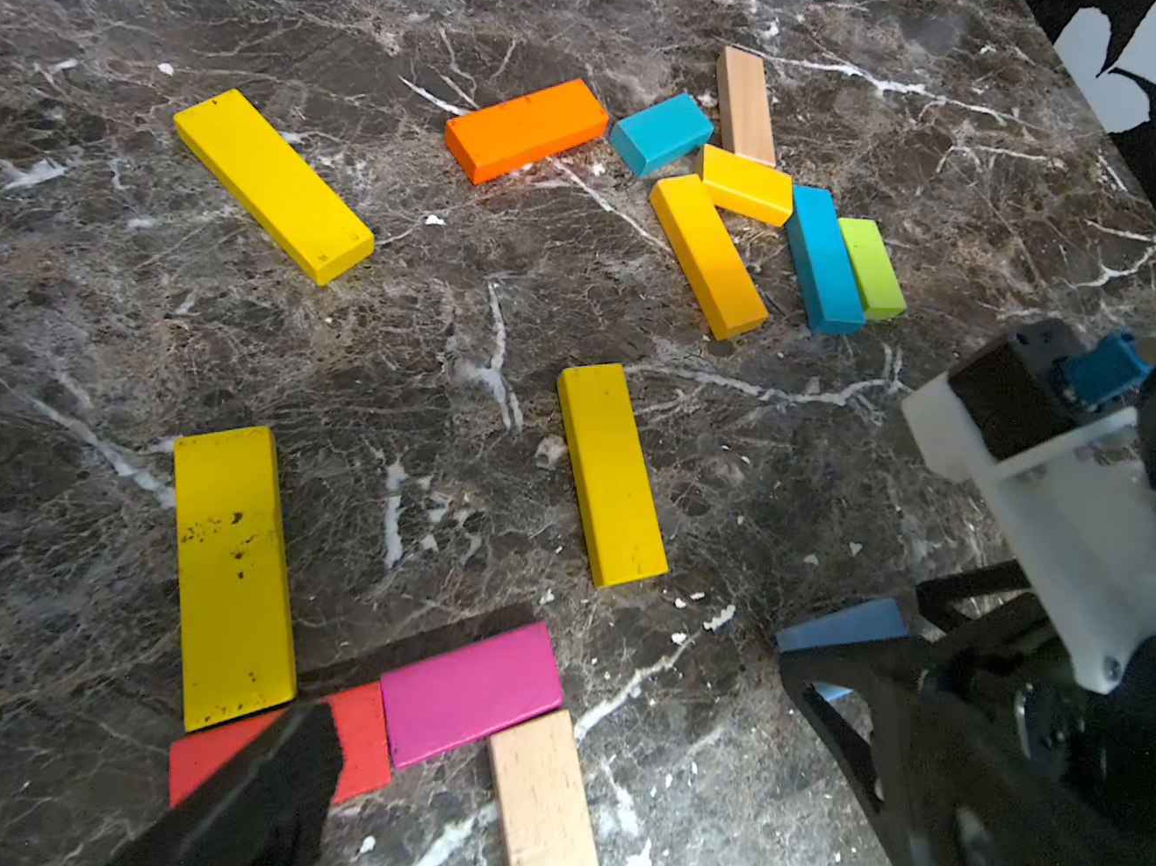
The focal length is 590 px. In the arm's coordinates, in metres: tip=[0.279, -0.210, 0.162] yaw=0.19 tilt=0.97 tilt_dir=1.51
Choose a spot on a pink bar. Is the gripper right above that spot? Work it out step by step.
Pink bar: at (480, 690)
Where the gripper would land: (490, 710)
Gap right in the picture ~ -0.004 m
Gap up in the picture ~ 0.006 m
Picture right, in the arm's axes = (cos(yaw), sin(yaw)) = (cos(0.19), sin(0.19)) = (0.982, 0.189)
Picture up, in the arm's axes = (-sin(yaw), cos(yaw)) = (-0.189, 0.982)
Move = gap right * picture right + gap up * picture up = -0.004 * (0.982, 0.189) + 0.006 * (-0.189, 0.982) = (-0.005, 0.005) m
Target = tip + move = (0.279, -0.210) + (-0.005, 0.005) = (0.274, -0.205) m
Length of the move = sqrt((-0.005)**2 + 0.005**2) = 0.007 m
Lined up (within 0.02 m)? 0.007 < 0.02, so yes
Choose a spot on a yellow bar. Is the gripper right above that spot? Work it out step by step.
Yellow bar: at (608, 466)
Where the gripper would land: (490, 710)
Gap right in the picture ~ 0.043 m
Gap up in the picture ~ 0.087 m
Picture right, in the arm's axes = (cos(yaw), sin(yaw)) = (cos(0.19), sin(0.19)) = (0.982, 0.189)
Picture up, in the arm's axes = (-sin(yaw), cos(yaw)) = (-0.189, 0.982)
Move = gap right * picture right + gap up * picture up = 0.043 * (0.982, 0.189) + 0.087 * (-0.189, 0.982) = (0.026, 0.094) m
Target = tip + move = (0.279, -0.210) + (0.026, 0.094) = (0.305, -0.116) m
Length of the move = sqrt(0.026**2 + 0.094**2) = 0.098 m
Lined up (within 0.02 m)? 0.098 >= 0.02, so no
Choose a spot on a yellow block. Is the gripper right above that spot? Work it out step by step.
Yellow block: at (228, 133)
Where the gripper would land: (490, 710)
Gap right in the picture ~ -0.132 m
Gap up in the picture ~ 0.210 m
Picture right, in the arm's axes = (cos(yaw), sin(yaw)) = (cos(0.19), sin(0.19)) = (0.982, 0.189)
Picture up, in the arm's axes = (-sin(yaw), cos(yaw)) = (-0.189, 0.982)
Move = gap right * picture right + gap up * picture up = -0.132 * (0.982, 0.189) + 0.210 * (-0.189, 0.982) = (-0.169, 0.181) m
Target = tip + move = (0.279, -0.210) + (-0.169, 0.181) = (0.110, -0.029) m
Length of the move = sqrt((-0.169)**2 + 0.181**2) = 0.248 m
Lined up (within 0.02 m)? 0.248 >= 0.02, so no
